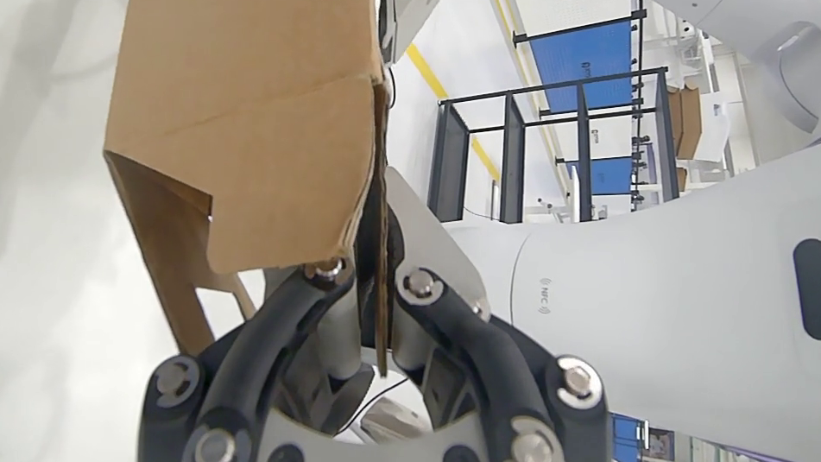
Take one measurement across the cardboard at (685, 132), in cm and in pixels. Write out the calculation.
Actual size ≈ 30.6 cm
Edge pixels: (684, 87), (687, 159)
Size in pixels = √((687 − 684)² + (159 − 87)²) = 72 px
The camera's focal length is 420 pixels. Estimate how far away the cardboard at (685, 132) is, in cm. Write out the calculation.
Distance = focal length × actual size ÷ size in pixels = 420 × 30.6 ÷ 72 = 178.5 cm
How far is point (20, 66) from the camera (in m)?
0.207
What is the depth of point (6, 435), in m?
0.187
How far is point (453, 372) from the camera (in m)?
0.078
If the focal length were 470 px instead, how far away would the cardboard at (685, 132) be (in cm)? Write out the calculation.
Distance = focal length × actual size ÷ size in pixels = 470 × 30.6 ÷ 72 = 199.8 cm
